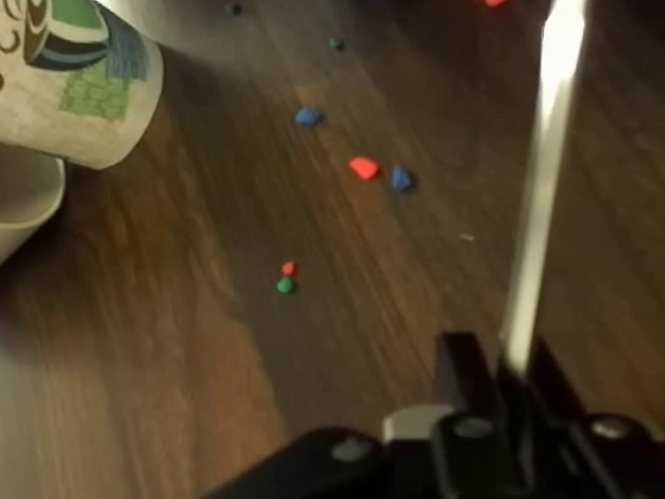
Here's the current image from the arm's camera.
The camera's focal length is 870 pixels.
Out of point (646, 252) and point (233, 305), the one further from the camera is point (233, 305).
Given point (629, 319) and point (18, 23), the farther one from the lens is point (18, 23).
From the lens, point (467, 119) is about 23.2cm away.
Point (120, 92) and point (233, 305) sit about 10.7cm from each other.
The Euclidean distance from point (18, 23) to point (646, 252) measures 22.0cm.
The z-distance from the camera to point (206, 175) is 30.8cm.
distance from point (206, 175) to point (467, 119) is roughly 11.0cm
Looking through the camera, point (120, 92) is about 33.2cm away.
